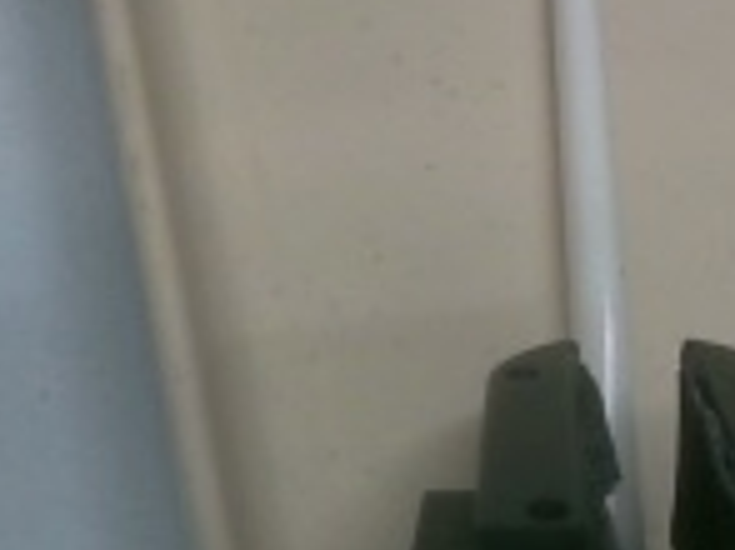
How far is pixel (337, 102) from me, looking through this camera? Its depth is about 12.1 cm.
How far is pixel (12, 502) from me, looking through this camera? Its depth is about 10.2 cm.
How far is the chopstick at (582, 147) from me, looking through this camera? Its depth is about 12.5 cm.
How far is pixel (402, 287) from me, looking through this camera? Its depth is about 11.5 cm.
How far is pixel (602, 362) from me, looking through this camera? Its depth is about 10.5 cm.
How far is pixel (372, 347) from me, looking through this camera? Its depth is about 11.3 cm.
